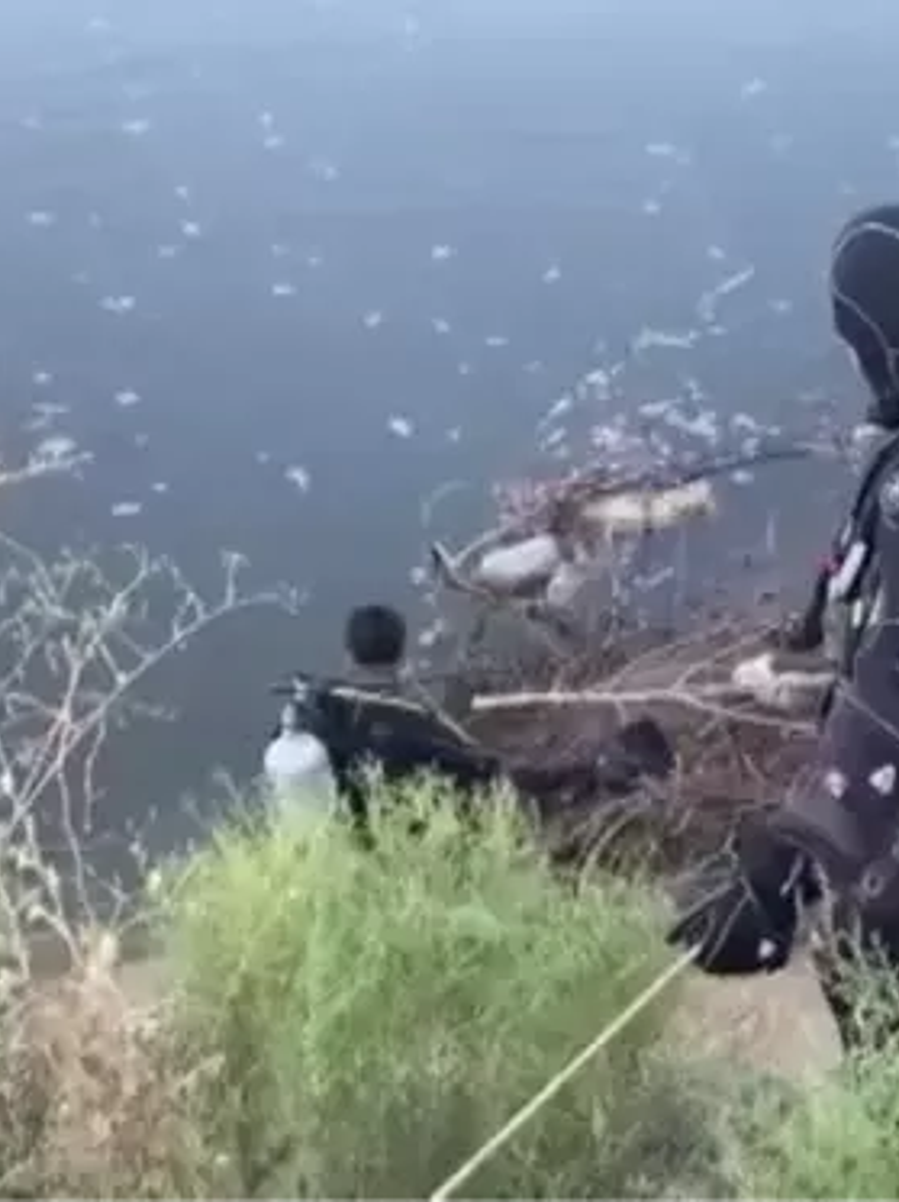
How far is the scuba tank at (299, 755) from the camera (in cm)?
569.9
